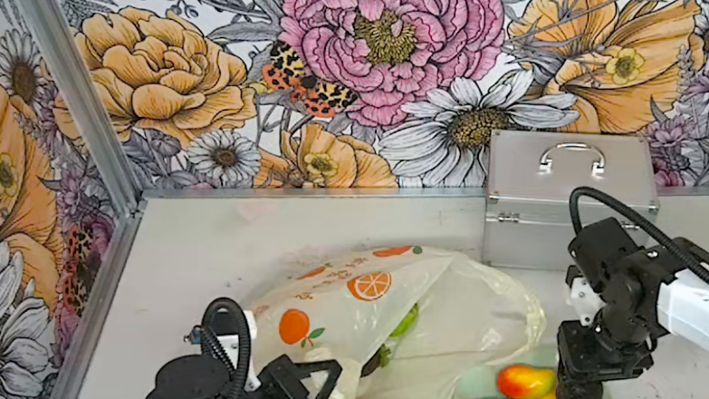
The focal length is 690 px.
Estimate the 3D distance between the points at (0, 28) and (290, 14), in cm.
38.7
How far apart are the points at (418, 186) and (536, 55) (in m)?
0.338
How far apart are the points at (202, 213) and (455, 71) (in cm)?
51.7
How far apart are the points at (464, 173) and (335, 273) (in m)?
0.440
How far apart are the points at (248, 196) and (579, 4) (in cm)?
66.8
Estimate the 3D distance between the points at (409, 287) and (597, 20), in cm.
50.9
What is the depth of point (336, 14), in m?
1.022
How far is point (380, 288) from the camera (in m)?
0.854
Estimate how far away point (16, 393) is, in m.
0.947
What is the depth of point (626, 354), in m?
0.773
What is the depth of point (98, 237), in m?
1.189
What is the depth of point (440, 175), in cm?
127.2
